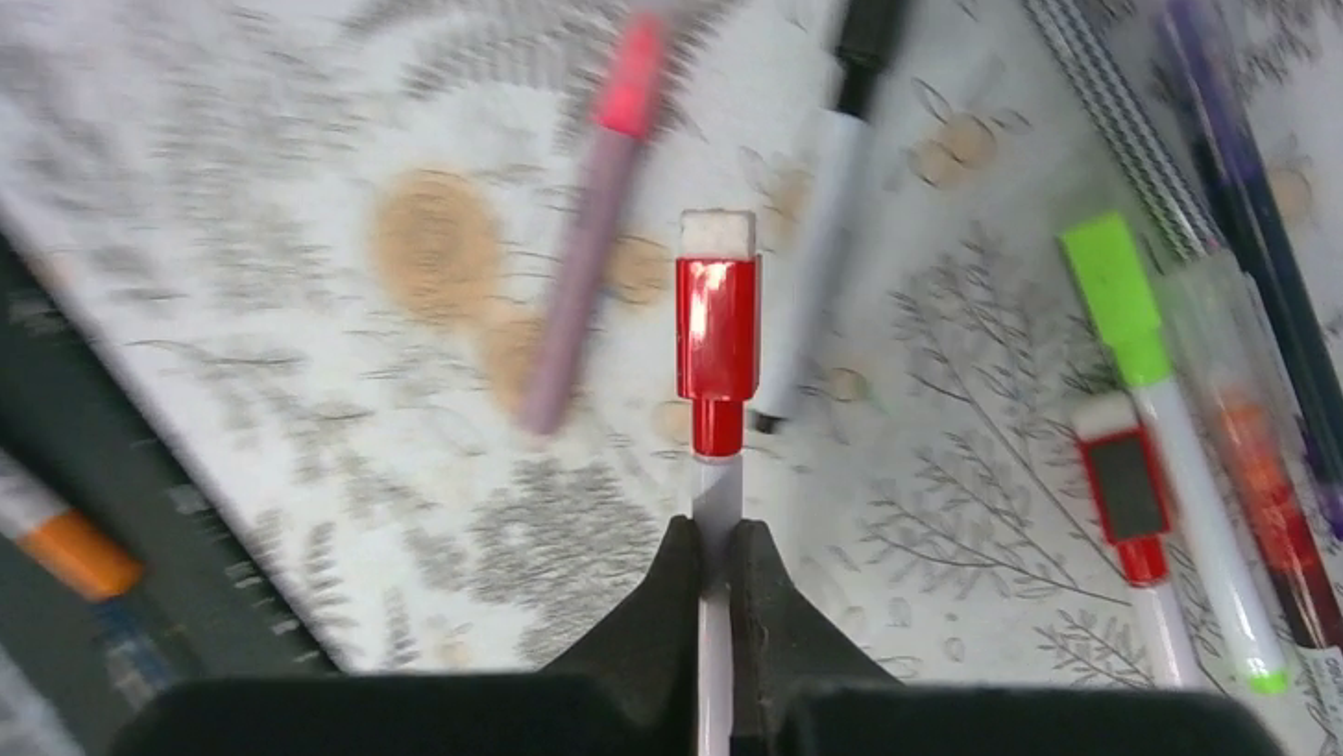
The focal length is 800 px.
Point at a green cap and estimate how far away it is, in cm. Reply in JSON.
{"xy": [1101, 246], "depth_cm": 15.4}
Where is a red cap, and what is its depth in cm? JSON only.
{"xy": [715, 280], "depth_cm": 12.6}
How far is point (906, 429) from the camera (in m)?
0.185
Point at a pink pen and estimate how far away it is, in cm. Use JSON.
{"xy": [629, 108], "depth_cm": 17.8}
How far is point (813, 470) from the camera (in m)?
0.193
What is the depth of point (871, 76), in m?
0.163
